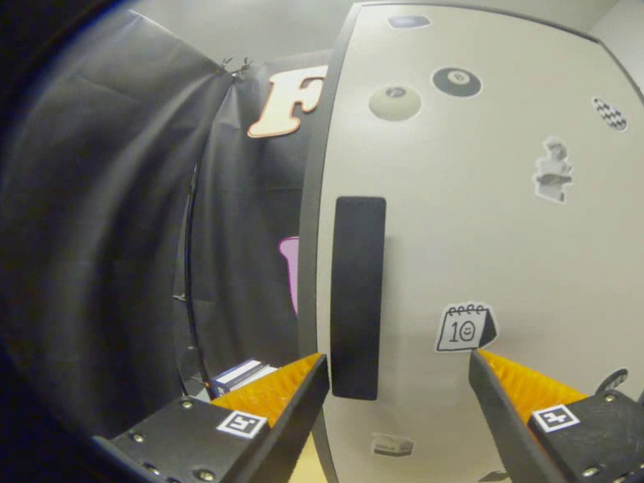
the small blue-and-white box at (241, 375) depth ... 497 mm
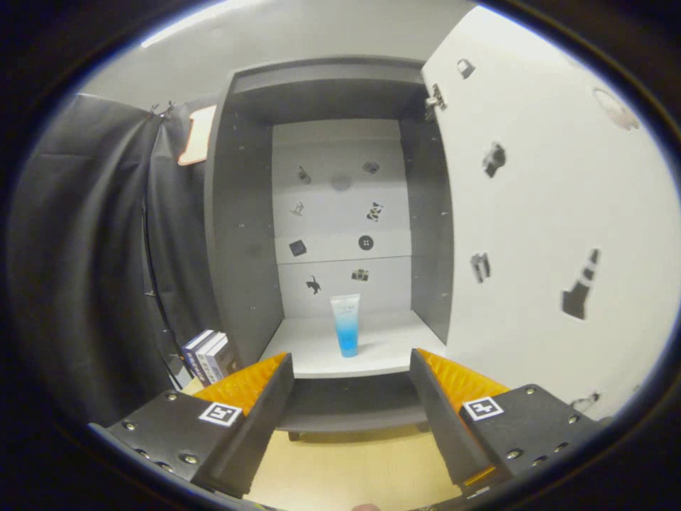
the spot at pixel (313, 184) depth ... 583 mm
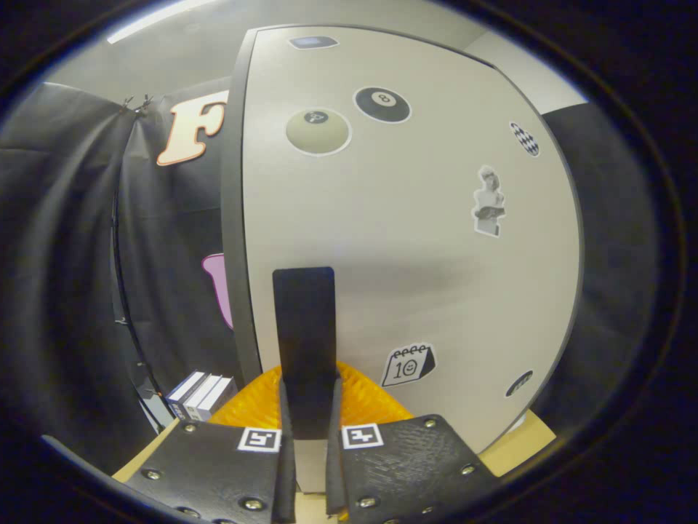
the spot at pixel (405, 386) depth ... 160 mm
